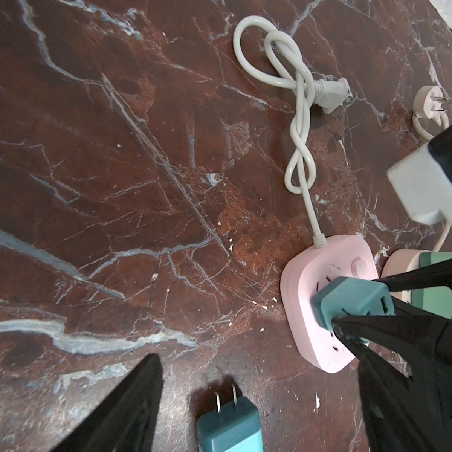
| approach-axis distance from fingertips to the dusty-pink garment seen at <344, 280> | Can't see any dusty-pink garment. |
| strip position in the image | <301, 290> |
